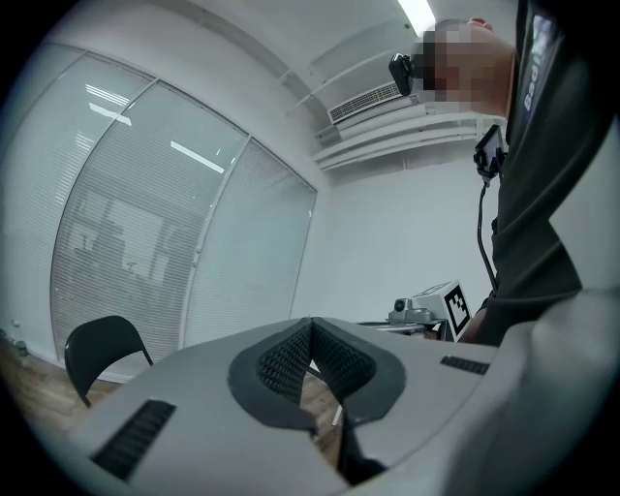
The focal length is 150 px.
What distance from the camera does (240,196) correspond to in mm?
1270

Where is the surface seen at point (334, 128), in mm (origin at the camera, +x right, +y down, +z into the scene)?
(359, -1839, 1864)

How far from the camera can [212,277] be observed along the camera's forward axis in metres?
1.094

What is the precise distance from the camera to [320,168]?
2.118m

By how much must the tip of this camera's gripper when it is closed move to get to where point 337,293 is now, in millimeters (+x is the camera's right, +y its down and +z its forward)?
(315, 503, 1624)

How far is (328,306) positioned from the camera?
173.7 centimetres

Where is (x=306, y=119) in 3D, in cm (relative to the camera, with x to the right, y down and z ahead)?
(-7.5, -206.4, 190.4)

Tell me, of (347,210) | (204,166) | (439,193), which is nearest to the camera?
(204,166)

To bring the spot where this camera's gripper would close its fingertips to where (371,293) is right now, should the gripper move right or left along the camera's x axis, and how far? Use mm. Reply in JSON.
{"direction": "right", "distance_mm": 655}

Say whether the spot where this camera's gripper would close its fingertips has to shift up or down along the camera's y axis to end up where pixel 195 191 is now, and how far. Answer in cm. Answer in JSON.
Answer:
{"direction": "up", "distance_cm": 51.8}

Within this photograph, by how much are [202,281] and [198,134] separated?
4.282 ft

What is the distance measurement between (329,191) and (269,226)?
4.284 ft

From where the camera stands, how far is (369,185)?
76.35 inches

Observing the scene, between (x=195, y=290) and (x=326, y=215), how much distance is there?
192.6cm

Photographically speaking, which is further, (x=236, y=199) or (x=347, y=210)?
(x=347, y=210)

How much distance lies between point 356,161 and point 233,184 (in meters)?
1.618

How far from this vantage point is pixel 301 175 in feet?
6.046

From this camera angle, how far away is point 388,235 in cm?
158.0

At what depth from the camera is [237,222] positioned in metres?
1.265

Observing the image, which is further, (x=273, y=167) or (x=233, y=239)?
(x=273, y=167)

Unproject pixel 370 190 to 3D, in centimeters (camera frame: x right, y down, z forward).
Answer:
(83.8, -81.5, 190.8)

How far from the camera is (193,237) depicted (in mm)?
981

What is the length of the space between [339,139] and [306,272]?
214.6cm

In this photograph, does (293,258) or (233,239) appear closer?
(233,239)

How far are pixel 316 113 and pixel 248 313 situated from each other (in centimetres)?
311.1

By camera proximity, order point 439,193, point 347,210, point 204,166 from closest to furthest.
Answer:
point 204,166
point 439,193
point 347,210

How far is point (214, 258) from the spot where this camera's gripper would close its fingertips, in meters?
1.300
